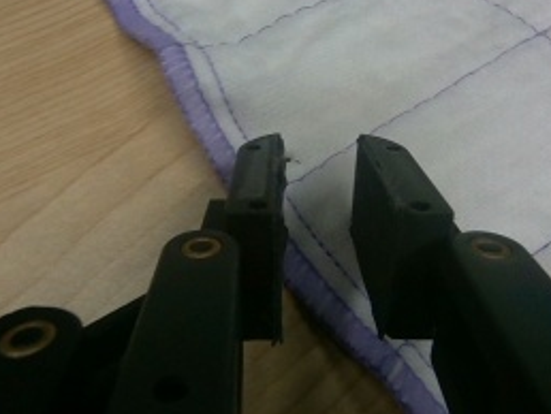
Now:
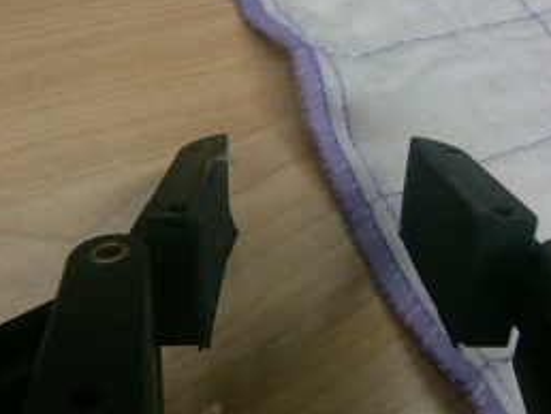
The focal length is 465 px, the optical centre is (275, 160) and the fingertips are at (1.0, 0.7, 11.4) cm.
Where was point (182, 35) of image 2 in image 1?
[49, 55]
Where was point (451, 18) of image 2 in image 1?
out of view
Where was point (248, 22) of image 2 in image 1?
[121, 30]
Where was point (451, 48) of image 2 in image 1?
[339, 9]
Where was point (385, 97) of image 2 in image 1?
[267, 79]
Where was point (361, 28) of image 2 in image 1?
[242, 10]
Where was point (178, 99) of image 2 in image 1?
[47, 122]
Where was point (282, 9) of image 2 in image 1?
[159, 9]
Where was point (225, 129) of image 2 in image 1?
[98, 143]
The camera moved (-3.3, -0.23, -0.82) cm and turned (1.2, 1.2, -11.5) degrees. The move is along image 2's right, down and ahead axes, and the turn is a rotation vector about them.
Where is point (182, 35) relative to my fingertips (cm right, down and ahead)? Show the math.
In image 1: (49, 55)
Lens distortion: small
Corrected for the turn = (49, 55) rotated by (-1.2, -1.2, 11.5) degrees = (63, 20)
Disparity in x = 63 - 182 = -119 px
Pixels from centre = 63 - 275 = -212 px
Depth = (focal length * move right - pixels from centre * move ahead) / disparity = (465 * (-3.3) - (-212) * (-0.82)) / (-119) = (-1534.5 - 173.84) / (-119) = -1708.34 / (-119) = 14.4 cm
Right of the camera = (x - centre x) * depth / focal length = (182 - 275) * 14.4 / 465 = -2.9 cm
Down from the camera = (y - centre y) * depth / focal length = (35 - 160) * 14.4 / 465 = -3.9 cm
From the fingertips = (right, down, depth) - fingertips = (-2.9, -3.9, 14.4) - (1.0, 0.7, 11.4) = (-3.9, -4.6, 3.0) cm
Would the fingertips close on that exact spot? no
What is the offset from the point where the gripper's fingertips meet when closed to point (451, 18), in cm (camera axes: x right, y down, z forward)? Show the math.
In image 1: out of view, so can't triangulate
Depth ≈ 16.0 cm
Right of the camera = (x - centre x) * depth / focal length = (451 - 275) * 16.0 / 465 = 6.1 cm
Down from the camera = (y - centre y) * depth / focal length = (18 - 160) * 16.0 / 465 = -4.9 cm
From the fingertips = (right, down, depth) - fingertips = (6.1, -4.9, 16.0) - (1.0, 0.7, 11.4) = (5.1, -5.6, 4.6) cm
Would the fingertips close on that exact spot? no
